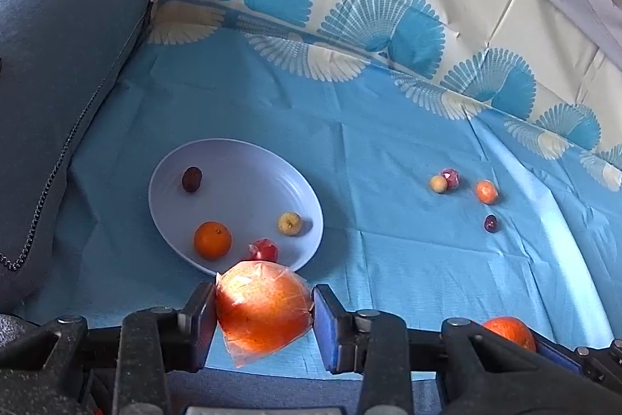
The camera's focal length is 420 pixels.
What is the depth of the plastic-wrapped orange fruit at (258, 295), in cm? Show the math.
True span ≈ 3.2 cm
Endpoints: (244, 261), (281, 348)
Span in the image = sqrt((281 - 244)^2 + (348 - 261)^2) = 95 px
Distance from the camera = focal length * true span / span in the image = 420 * 3.2 / 95 = 14.1 cm
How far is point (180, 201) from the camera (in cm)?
45.0
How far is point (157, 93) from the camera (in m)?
0.58
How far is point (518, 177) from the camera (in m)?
0.71
